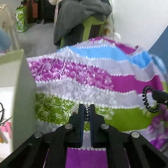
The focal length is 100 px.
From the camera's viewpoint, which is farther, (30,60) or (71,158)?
(30,60)

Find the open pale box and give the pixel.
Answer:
(21, 73)

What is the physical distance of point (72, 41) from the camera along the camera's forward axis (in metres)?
0.795

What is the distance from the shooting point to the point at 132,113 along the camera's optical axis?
0.738ft

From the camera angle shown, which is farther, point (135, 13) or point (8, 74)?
point (135, 13)

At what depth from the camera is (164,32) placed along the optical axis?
0.867 feet

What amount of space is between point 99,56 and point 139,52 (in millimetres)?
182

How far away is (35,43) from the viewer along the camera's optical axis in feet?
3.125

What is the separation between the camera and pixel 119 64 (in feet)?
1.041

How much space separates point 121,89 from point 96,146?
22.6 centimetres

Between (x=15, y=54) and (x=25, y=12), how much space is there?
4.410ft

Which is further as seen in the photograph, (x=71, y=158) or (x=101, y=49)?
(x=101, y=49)

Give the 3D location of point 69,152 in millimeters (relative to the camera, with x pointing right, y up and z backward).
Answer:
(-28, -126, -149)

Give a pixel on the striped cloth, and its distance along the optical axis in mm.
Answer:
(104, 76), 273 mm

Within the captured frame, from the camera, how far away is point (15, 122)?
0.082 metres

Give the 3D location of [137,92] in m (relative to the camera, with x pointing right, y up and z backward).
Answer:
(0.162, -0.027, -0.272)

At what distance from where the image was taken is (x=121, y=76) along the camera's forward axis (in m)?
0.297

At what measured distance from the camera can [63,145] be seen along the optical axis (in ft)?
0.179

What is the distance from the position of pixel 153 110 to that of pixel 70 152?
0.563 feet
